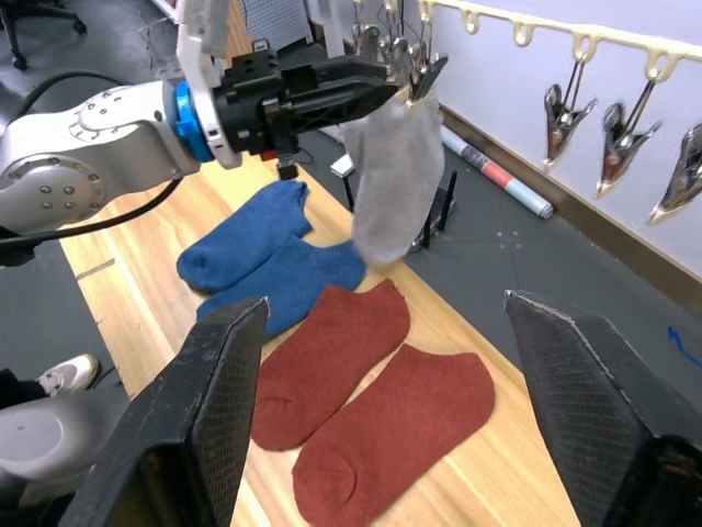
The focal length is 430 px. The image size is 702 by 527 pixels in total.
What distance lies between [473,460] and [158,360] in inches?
12.03

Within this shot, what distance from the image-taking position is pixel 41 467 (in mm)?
362

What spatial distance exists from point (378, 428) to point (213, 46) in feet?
1.021

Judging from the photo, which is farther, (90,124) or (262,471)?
(262,471)

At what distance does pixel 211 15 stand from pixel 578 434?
0.259 meters

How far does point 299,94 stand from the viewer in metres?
0.258

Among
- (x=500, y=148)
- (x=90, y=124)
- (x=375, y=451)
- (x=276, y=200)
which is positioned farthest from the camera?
(x=500, y=148)

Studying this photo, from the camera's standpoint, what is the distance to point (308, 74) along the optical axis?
259 millimetres

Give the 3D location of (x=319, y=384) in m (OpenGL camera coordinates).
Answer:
(-0.030, -0.113, -0.393)

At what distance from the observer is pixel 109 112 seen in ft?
0.814

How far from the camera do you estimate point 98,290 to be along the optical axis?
0.473m

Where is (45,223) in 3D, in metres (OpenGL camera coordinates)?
(-0.191, 0.024, -0.262)

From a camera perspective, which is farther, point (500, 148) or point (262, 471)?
point (500, 148)

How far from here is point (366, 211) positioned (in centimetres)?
39.4

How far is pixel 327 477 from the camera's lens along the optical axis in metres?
0.343

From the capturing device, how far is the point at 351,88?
26.0 cm

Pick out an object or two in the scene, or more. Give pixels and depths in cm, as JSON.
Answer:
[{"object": "soft grey knit sock", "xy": [394, 181], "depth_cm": 36.4}]

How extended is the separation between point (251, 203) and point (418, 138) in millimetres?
247
